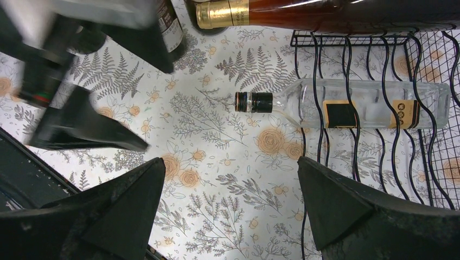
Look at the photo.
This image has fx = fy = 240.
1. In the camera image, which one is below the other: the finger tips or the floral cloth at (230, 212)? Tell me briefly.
In the camera image, the floral cloth at (230, 212) is below the finger tips.
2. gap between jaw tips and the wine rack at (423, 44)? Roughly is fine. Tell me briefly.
Around 448 millimetres, I'd say.
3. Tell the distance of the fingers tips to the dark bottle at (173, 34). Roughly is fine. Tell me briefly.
Around 283 millimetres to the dark bottle at (173, 34).
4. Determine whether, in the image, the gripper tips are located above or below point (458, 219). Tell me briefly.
In the image, the gripper tips are above point (458, 219).
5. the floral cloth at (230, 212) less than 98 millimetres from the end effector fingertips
no
